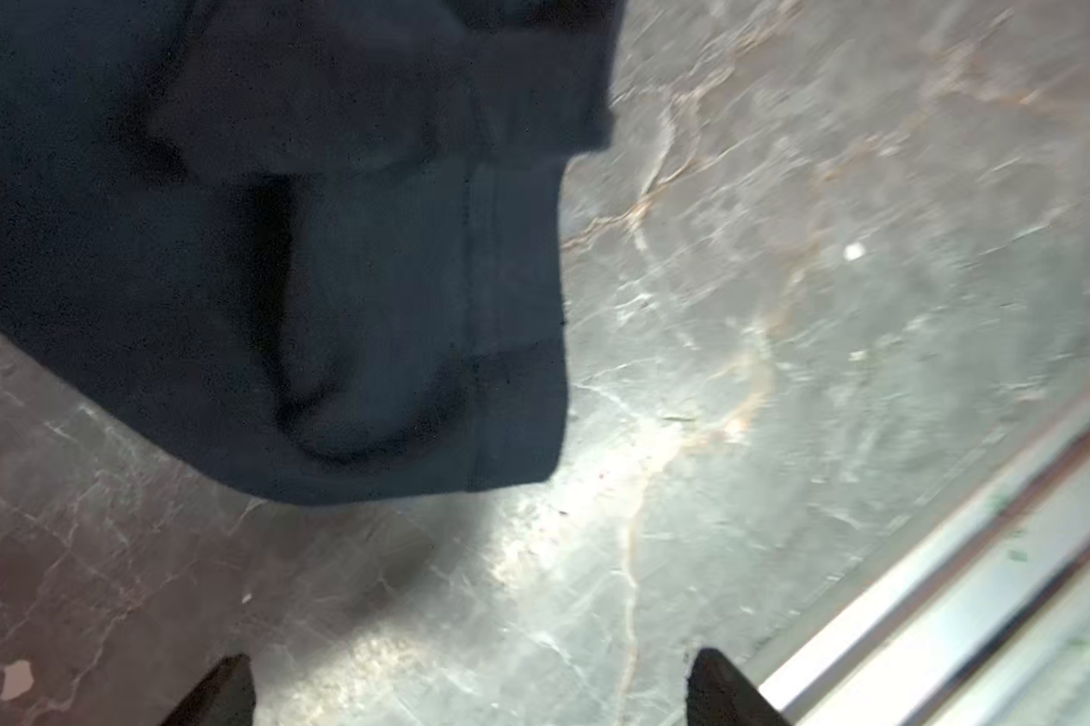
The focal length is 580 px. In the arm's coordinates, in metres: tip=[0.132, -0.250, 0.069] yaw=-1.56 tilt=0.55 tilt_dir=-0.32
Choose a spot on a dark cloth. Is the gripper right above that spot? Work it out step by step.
Dark cloth: at (83, 54)
Where the gripper would land: (419, 571)
Offset right in the picture: about -0.080 m
Offset up in the picture: about 0.118 m
Picture right, in the arm's axes = (cos(yaw), sin(yaw)) = (cos(-1.56), sin(-1.56)) = (0.011, -1.000)
Picture up, in the arm's axes = (-sin(yaw), cos(yaw)) = (1.000, 0.011)
Move = offset right * picture right + offset up * picture up = -0.080 * (0.011, -1.000) + 0.118 * (1.000, 0.011) = (0.117, 0.081) m
Target = tip + move = (0.132, -0.250) + (0.117, 0.081) = (0.249, -0.169) m
Distance to move = sqrt(0.117^2 + 0.081^2) = 0.142 m
Lined up (within 0.02 m)? 0.142 >= 0.02, so no
